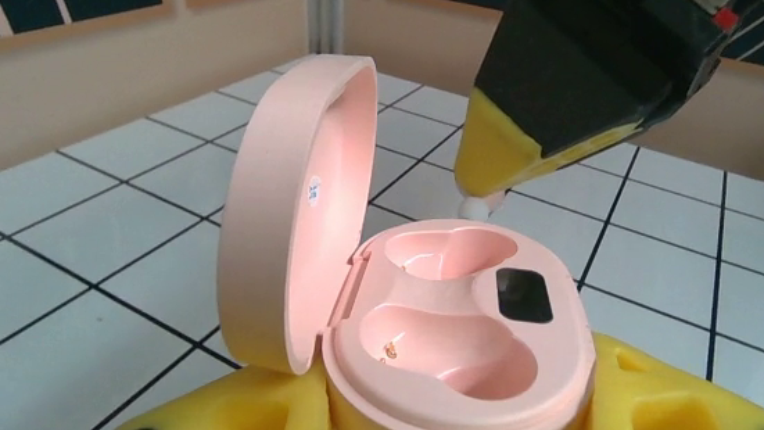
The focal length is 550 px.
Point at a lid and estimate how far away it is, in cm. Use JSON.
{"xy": [302, 168], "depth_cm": 6.0}
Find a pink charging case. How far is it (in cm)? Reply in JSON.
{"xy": [448, 328], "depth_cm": 8.3}
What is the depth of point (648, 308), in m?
0.419
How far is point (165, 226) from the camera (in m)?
0.446
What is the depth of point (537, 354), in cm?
7.5
